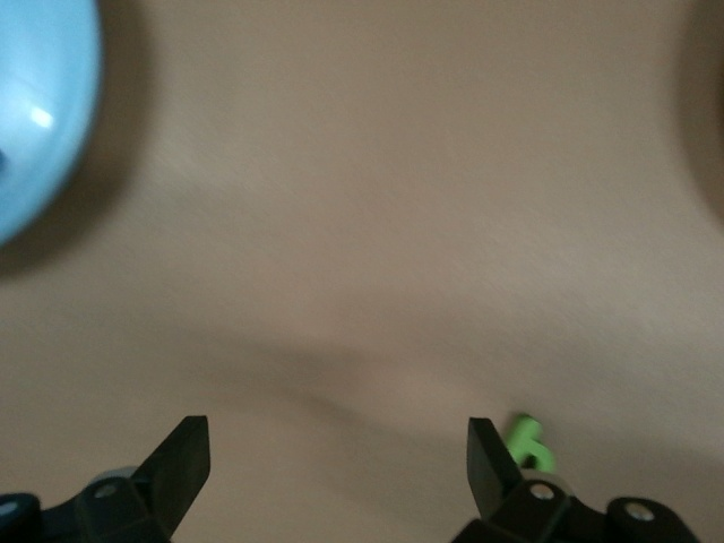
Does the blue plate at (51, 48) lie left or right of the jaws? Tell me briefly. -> Hmm, left.
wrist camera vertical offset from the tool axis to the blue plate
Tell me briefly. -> Jog 160 mm up.
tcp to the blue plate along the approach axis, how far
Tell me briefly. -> Looks like 41 mm.
